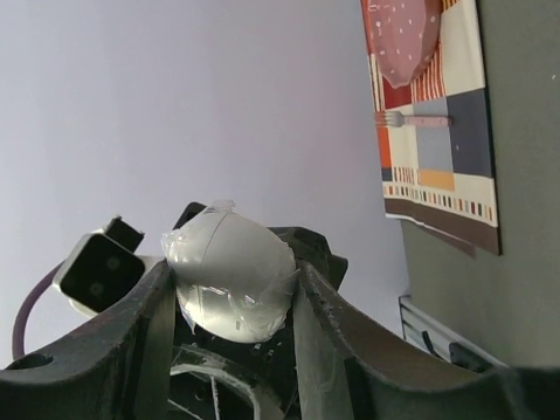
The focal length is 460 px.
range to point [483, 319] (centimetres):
55.7
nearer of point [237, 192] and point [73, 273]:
point [73, 273]
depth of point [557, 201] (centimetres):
39.8
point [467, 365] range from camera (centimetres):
59.5
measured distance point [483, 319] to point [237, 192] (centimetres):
43.4
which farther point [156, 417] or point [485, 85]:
point [485, 85]
